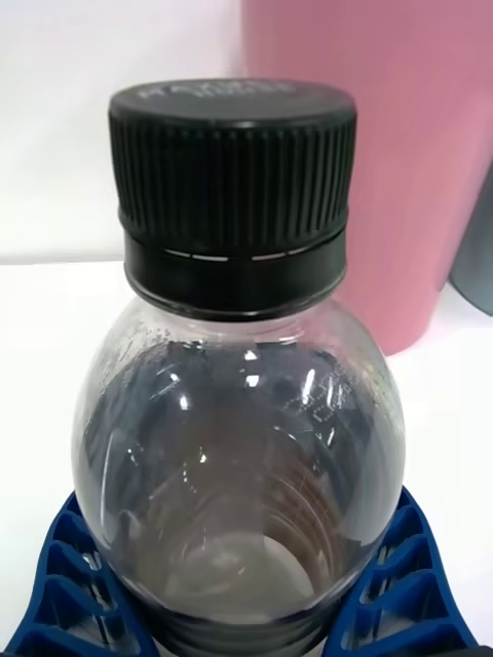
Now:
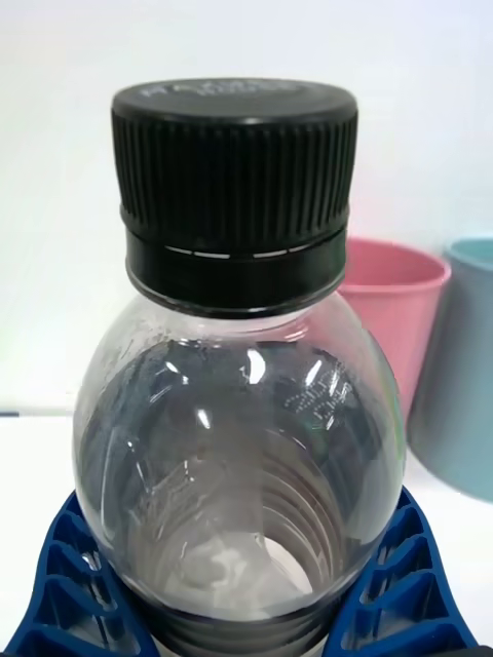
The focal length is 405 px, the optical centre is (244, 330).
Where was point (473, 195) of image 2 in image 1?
out of view
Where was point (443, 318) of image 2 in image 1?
out of view
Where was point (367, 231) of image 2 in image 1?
out of view
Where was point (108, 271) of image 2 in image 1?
[36, 30]
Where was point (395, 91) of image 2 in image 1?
out of view
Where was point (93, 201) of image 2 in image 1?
out of view
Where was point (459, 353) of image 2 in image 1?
out of view
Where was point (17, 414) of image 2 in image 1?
out of view
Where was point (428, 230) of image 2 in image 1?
out of view
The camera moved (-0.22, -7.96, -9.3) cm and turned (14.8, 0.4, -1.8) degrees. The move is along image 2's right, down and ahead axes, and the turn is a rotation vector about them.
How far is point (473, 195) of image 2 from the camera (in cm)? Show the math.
In image 1: out of view, so can't triangulate
Depth ≈ 40.6 cm
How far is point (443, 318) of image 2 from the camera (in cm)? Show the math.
In image 1: out of view, so can't triangulate
Depth ≈ 38.5 cm
